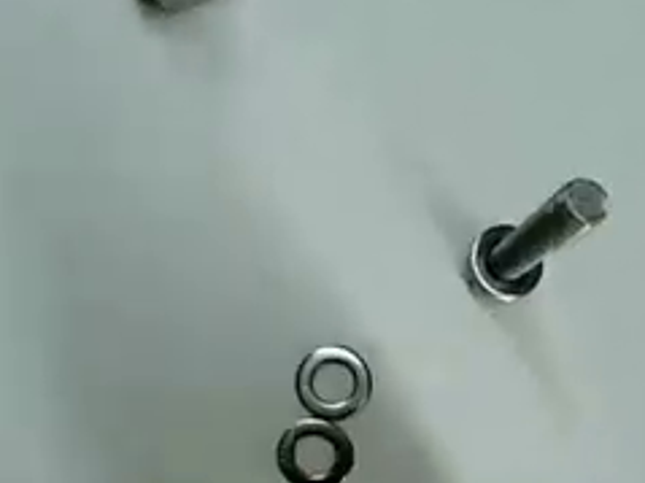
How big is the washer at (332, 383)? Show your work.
Actual size ≈ 1.9 cm
Edge pixels: (295, 383), (371, 383)
Size in the image = 371 - 295 = 76 px
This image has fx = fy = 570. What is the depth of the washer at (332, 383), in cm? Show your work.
Distance = focal length * actual size / size in the image = 570 * 1.9 / 76 = 14.2 cm
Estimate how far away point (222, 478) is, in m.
0.14
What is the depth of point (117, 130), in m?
0.16
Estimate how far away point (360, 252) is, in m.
0.15
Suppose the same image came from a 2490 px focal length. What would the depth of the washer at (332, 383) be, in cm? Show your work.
Distance = focal length * actual size / size in the image = 2490 * 1.9 / 76 = 62.2 cm
